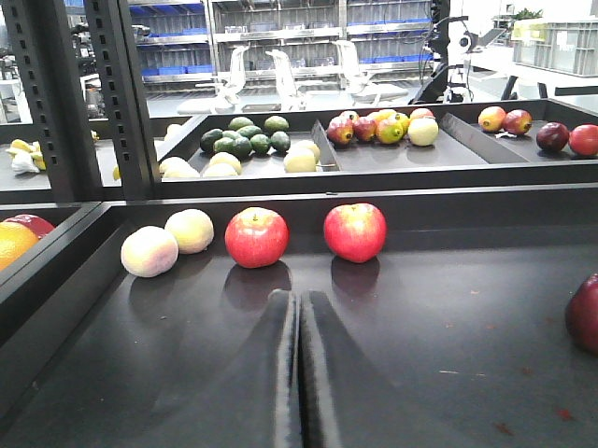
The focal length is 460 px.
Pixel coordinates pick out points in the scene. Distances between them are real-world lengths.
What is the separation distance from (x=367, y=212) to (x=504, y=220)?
273 mm

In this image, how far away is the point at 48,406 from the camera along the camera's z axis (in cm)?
47.6

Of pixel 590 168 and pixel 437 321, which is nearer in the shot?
pixel 437 321

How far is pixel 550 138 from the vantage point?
115.5 cm

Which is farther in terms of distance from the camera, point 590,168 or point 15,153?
point 15,153

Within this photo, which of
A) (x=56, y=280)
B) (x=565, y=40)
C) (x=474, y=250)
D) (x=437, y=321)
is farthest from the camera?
(x=565, y=40)

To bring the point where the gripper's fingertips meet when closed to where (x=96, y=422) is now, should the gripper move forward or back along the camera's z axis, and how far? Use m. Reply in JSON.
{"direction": "forward", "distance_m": 0.331}

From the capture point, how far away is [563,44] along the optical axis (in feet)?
6.609

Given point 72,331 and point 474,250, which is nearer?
point 72,331

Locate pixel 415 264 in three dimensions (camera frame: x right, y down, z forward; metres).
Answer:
(0.183, 0.083, 0.707)

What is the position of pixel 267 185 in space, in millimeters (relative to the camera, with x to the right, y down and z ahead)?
(-56, -51, 910)

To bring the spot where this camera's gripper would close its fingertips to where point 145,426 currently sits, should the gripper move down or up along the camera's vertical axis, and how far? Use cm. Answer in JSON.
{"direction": "down", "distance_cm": 17.5}

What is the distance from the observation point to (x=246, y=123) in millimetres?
1500

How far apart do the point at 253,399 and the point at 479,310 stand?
0.578 m

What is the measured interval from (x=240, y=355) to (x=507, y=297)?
607 millimetres

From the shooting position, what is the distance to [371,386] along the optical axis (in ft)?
0.248

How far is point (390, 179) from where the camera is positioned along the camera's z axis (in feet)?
2.953

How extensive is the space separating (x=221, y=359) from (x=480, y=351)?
0.289m

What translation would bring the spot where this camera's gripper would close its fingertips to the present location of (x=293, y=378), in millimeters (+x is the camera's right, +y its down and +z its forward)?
(-1, 10, -10)

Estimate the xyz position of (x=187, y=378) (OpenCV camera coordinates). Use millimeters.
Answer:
(-117, 181, 501)

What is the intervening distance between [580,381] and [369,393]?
1.636ft

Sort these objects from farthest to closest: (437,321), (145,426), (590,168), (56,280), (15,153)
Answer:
1. (15,153)
2. (590,168)
3. (56,280)
4. (437,321)
5. (145,426)

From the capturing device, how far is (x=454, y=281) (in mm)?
655

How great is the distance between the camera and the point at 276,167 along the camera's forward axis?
1.203m

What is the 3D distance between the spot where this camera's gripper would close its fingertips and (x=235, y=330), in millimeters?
477

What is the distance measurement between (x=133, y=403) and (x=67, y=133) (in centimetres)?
55.2

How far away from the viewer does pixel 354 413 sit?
6.7 cm
